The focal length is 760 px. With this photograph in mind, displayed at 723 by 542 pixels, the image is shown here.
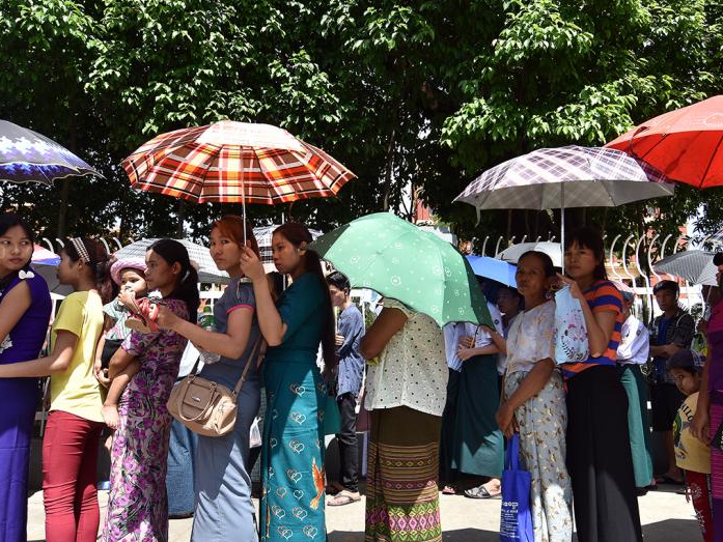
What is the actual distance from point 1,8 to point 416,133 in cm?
620

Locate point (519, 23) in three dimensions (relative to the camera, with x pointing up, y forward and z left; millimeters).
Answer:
(3246, 10024, -2071)

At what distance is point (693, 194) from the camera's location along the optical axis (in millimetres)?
13597

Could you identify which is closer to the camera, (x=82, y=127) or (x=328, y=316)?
(x=328, y=316)

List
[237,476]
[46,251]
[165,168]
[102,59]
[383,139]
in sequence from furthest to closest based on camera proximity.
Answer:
1. [383,139]
2. [102,59]
3. [46,251]
4. [165,168]
5. [237,476]

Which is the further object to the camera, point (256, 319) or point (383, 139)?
point (383, 139)

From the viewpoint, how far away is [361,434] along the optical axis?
21.9ft

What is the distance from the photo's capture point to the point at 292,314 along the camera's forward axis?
11.7ft

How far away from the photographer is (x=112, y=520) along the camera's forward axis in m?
3.57

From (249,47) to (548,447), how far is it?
8.33m

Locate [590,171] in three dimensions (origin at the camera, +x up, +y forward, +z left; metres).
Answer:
(0.51, 3.87, -1.17)

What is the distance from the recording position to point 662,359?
7.22 meters

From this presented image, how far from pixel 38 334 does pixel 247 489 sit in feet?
4.18

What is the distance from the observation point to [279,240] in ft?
12.1

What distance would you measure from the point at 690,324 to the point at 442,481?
9.68ft

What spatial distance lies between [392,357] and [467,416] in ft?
9.07

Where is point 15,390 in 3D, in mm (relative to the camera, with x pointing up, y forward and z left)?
(-572, 3648, 1656)

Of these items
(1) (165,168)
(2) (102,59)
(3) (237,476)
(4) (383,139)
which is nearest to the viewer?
(3) (237,476)

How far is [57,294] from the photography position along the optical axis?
9.37 meters

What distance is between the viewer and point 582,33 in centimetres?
997

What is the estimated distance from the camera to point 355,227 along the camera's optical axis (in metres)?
3.58

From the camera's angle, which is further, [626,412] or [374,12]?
[374,12]

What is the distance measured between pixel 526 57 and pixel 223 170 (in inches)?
272
